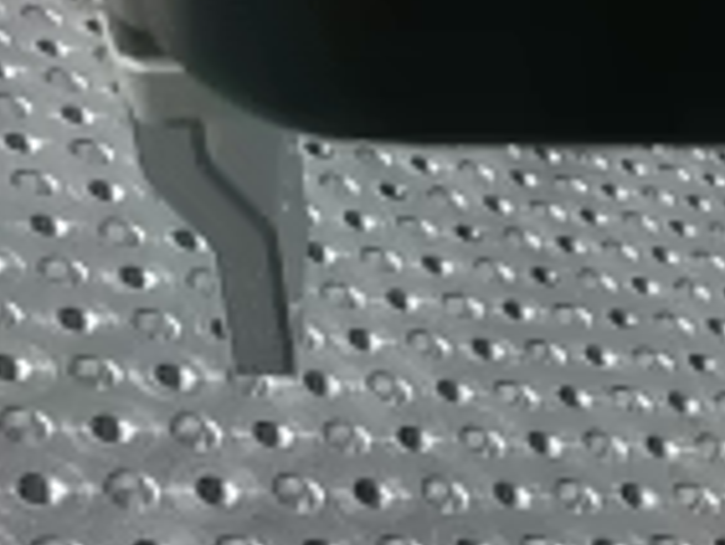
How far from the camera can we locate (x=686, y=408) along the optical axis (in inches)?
12.79

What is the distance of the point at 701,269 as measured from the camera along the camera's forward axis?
379 mm

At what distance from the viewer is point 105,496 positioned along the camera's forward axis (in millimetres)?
242

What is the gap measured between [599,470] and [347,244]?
7.4 cm

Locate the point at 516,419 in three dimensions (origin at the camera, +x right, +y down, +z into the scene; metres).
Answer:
(0.029, 0.028, 0.297)

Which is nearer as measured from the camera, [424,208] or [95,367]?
[95,367]

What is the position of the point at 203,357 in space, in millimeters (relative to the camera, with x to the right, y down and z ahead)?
(-28, 15, 279)

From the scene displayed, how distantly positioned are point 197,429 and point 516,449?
6.1 centimetres

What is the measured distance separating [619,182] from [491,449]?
0.134 m

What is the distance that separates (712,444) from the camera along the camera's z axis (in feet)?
1.033

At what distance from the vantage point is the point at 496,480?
280 millimetres

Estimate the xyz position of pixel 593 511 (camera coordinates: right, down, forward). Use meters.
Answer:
(0.042, 0.043, 0.281)

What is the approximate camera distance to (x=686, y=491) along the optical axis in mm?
299

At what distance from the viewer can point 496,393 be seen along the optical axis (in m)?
0.304

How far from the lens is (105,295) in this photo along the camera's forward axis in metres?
0.285

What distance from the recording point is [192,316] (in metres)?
0.288

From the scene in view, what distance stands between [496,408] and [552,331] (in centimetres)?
3.6

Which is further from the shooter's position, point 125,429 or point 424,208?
point 424,208

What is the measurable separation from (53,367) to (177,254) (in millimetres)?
48
